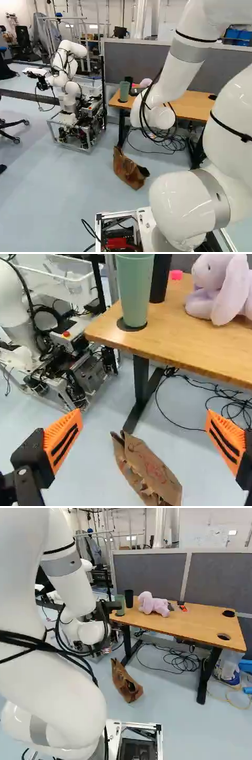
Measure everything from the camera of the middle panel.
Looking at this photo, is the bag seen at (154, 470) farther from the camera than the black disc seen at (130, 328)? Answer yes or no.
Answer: Yes.
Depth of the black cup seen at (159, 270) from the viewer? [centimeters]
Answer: Estimated at 45.5cm.
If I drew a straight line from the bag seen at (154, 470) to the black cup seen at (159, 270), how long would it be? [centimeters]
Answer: Around 74.5cm, point to point.
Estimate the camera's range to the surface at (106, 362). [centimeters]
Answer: Depth: 110.1cm.
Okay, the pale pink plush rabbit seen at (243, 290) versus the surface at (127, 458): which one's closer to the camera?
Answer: The closer one is the pale pink plush rabbit seen at (243, 290).
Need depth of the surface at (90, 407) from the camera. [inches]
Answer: 43.8in from the camera.
